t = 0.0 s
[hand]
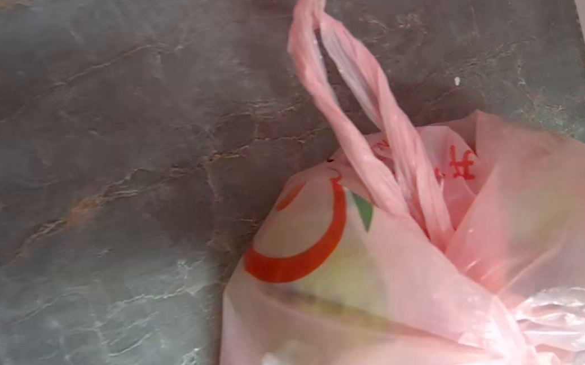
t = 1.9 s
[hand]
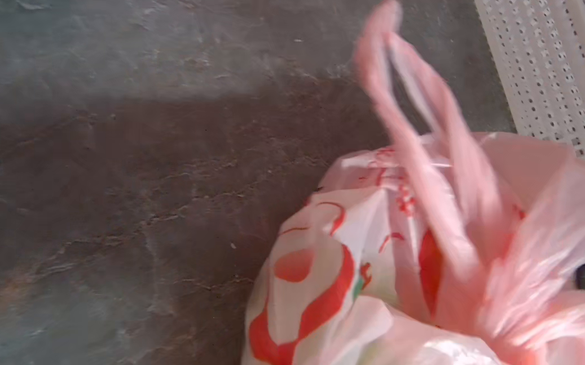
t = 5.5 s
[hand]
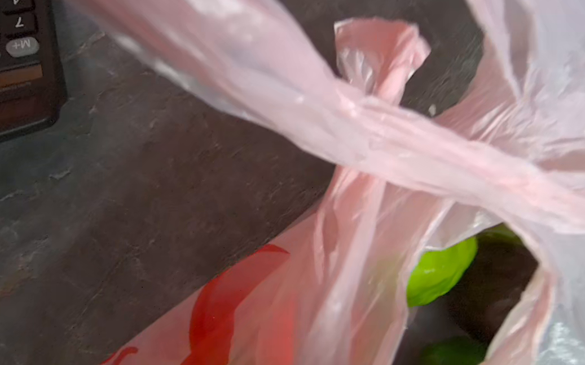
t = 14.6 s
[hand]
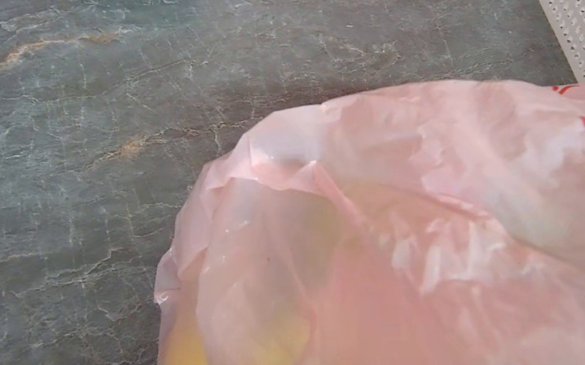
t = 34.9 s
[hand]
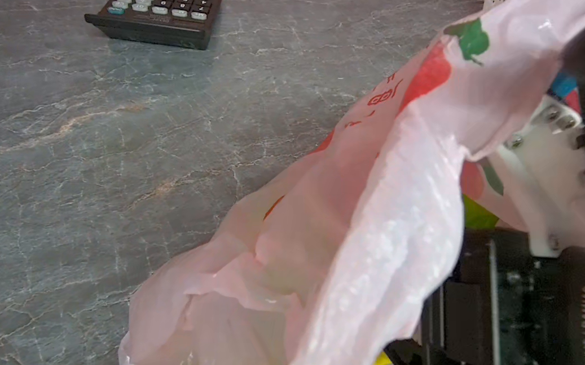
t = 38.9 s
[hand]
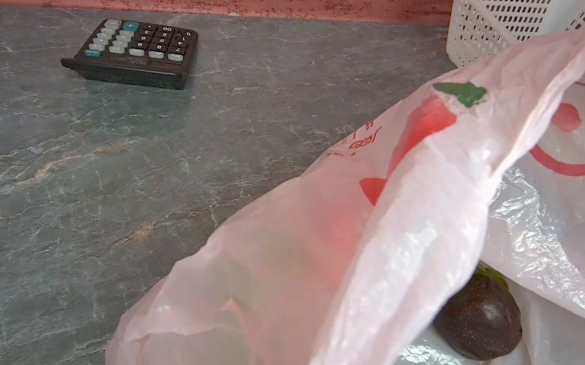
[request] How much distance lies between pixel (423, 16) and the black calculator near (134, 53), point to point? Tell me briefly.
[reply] Estimated: 489 mm.
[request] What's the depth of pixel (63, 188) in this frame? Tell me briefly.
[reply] It's roughly 347 mm from the lens.
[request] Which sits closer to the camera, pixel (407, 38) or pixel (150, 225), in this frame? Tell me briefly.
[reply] Going with pixel (150, 225).
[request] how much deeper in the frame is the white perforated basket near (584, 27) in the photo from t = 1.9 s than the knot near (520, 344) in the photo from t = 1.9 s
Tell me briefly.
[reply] My estimate is 180 mm.
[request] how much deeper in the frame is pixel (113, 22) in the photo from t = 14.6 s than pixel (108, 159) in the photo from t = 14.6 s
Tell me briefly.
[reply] It's 49 mm deeper.
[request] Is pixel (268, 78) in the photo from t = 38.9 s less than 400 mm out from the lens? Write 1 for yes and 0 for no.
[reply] 0
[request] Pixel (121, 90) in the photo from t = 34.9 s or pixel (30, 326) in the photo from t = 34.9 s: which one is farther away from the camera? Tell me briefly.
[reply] Pixel (121, 90) in the photo from t = 34.9 s sits farther back.
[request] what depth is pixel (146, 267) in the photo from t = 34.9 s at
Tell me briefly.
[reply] I'd say 286 mm.
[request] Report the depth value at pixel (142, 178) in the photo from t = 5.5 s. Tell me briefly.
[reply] The depth is 247 mm.
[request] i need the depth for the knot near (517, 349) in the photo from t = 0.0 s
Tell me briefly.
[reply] It's about 132 mm away.
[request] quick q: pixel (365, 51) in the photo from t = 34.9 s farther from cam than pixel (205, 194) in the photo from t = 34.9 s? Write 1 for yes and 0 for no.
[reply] 1
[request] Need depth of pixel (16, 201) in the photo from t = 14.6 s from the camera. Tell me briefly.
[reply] Pixel (16, 201) in the photo from t = 14.6 s sits about 252 mm away.
